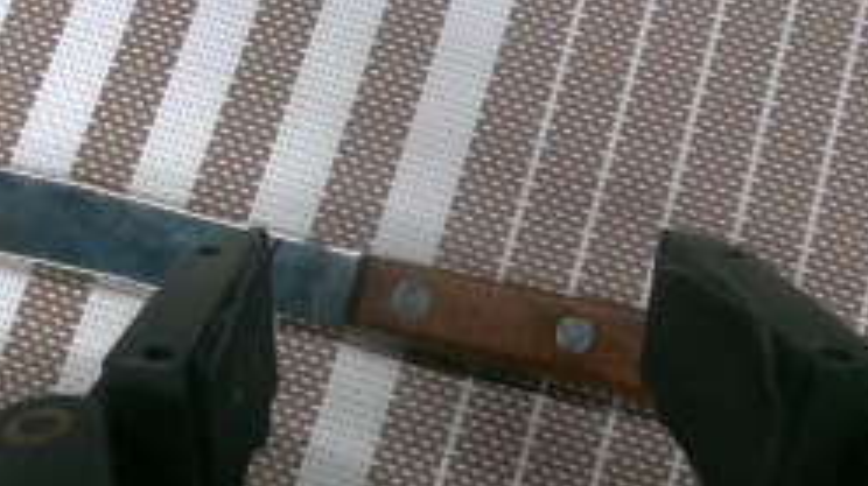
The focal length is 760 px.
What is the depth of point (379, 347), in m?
0.132
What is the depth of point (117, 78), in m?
0.139
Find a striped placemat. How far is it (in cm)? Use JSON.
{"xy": [460, 61], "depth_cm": 13.9}
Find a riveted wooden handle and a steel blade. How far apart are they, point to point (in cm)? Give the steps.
Riveted wooden handle: pixel (558, 337), depth ≈ 12.3 cm
Steel blade: pixel (19, 215), depth ≈ 13.1 cm
Difference in the image plane ≈ 9.4 cm
Depth difference = 13.1 − 12.3 = 0.8 cm
Total distance = √(difference in the image plane² + depth difference²) = √(9.4² + 0.8²) = 9.4 cm
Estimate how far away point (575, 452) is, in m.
0.130
